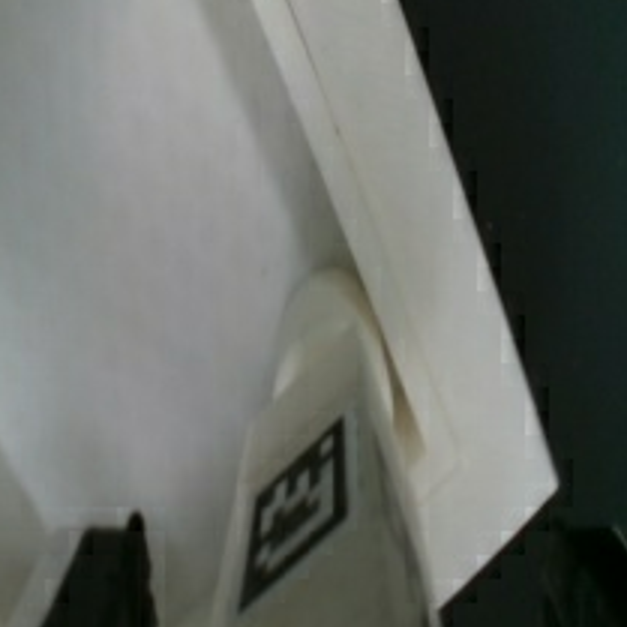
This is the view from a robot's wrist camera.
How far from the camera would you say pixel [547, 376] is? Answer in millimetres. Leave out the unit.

157

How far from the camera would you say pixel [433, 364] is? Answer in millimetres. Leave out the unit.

126

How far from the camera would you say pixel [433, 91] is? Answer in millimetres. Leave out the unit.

140

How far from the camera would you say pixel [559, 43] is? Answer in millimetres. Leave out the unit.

138

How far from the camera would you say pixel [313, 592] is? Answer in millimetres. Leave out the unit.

73

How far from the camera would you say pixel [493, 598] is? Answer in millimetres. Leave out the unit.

174

